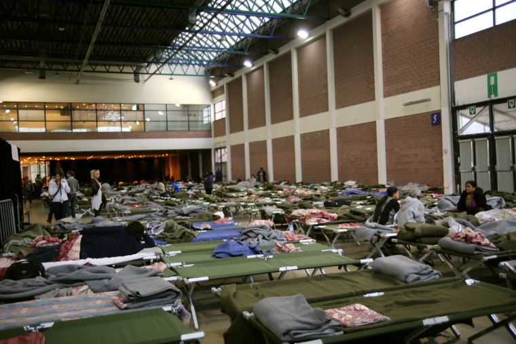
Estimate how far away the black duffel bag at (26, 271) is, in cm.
449.2
